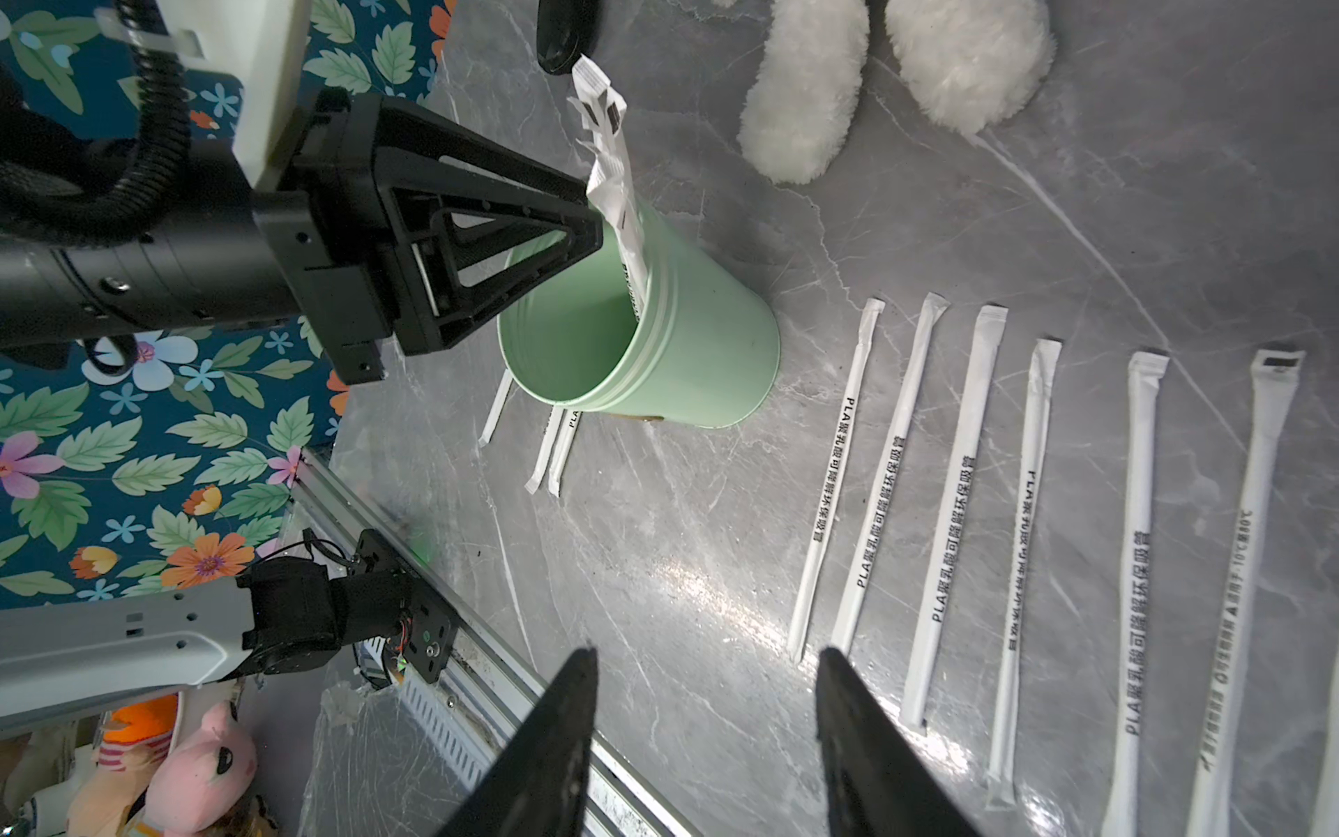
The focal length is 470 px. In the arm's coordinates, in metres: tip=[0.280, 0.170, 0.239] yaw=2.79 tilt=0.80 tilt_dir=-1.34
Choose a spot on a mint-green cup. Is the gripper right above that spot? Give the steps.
Mint-green cup: pixel (685, 367)
Where the gripper would land: (875, 559)
Offset right in the image ≈ -0.069 m
Offset up in the image ≈ 0.096 m
Image right, in the arm's axes = (cos(yaw), sin(yaw)) = (cos(2.79), sin(2.79)) = (-0.939, 0.344)
Image up, in the arm's axes = (-sin(yaw), cos(yaw)) = (-0.344, -0.939)
Move = offset right · image right + offset up · image up = -0.069 · (-0.939, 0.344) + 0.096 · (-0.344, -0.939) = (0.032, -0.114) m
Target = tip + move = (0.280, 0.170) + (0.032, -0.114) = (0.312, 0.056) m
Length of the move = √(0.032² + (-0.114)²) = 0.118 m
Lined up (within 0.02 m)? 0.118 ≥ 0.02, so no
